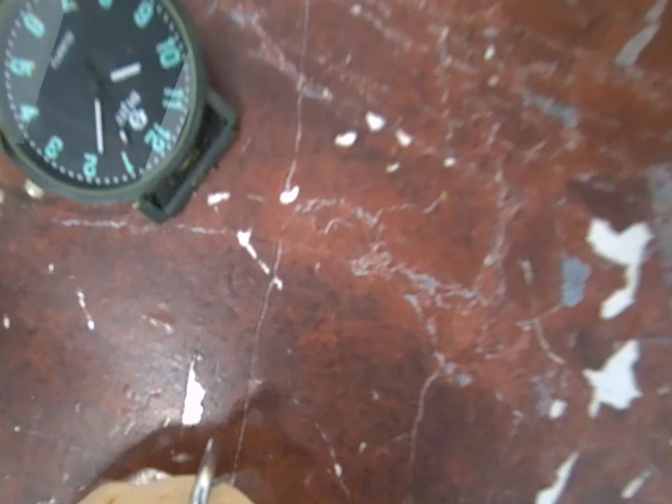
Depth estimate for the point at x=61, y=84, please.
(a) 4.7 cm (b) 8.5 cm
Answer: b
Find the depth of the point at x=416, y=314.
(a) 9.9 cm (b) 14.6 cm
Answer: a
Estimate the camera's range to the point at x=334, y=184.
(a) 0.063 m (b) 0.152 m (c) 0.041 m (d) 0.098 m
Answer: d
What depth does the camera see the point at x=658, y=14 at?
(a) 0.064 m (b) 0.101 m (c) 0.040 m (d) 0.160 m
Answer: b
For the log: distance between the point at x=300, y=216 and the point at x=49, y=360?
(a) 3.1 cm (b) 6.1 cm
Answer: b
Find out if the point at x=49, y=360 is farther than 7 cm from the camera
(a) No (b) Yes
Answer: b
